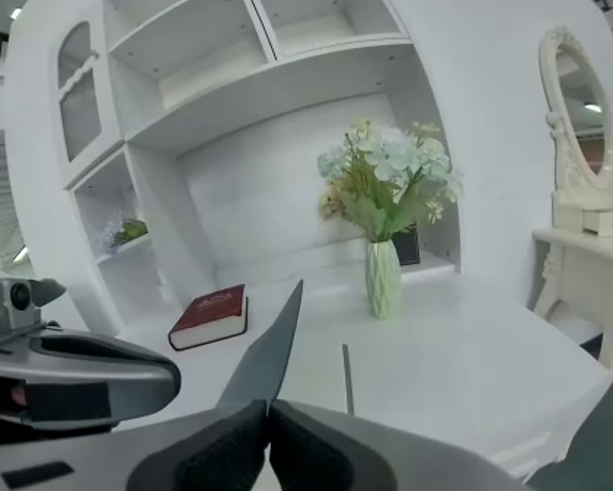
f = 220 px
<question>Give the 3D distance separating point (242, 429) and point (273, 108). (in millimeters)</question>
<answer>approx. 714 millimeters</answer>
<question>Give the 3D distance separating point (166, 373) and point (128, 380). (in millimeters)</question>
<answer>approx. 21 millimeters</answer>
<question>Give the 3D distance separating point (256, 302) and point (91, 150). (in millimeters)</question>
<answer>approx. 635 millimeters</answer>
<question>Where along the depth axis is point (273, 108), counting from the camera, in millimeters?</question>
<answer>approx. 602 millimeters</answer>
<question>What's the depth to point (166, 373), in millimeters?</question>
<answer>approx. 86 millimeters</answer>
<question>Of point (160, 276) and point (91, 150), which sits deeper in the scene?</question>
<answer>point (160, 276)</answer>
<question>Need depth of point (128, 380) from the camera. (in millimeters)</question>
<answer>approx. 68 millimeters</answer>
